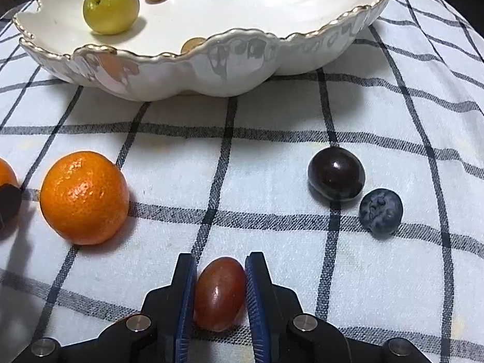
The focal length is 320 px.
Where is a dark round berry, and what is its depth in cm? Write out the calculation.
Pixel: (334, 171)
Edge pixels: (322, 195), (350, 152)
Apparent size = √((350 - 322)² + (195 - 152)²) = 51 px
Physical size ≈ 2.4 cm
Distance from the camera = focal length · physical size / apparent size = 320 · 2.4 / 51 = 15.1 cm
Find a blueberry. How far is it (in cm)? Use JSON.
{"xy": [380, 208], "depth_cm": 13.1}
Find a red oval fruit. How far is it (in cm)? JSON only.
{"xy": [219, 290], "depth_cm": 11.0}
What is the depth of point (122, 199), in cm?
14.2
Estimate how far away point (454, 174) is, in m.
0.145
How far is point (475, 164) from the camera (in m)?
0.145
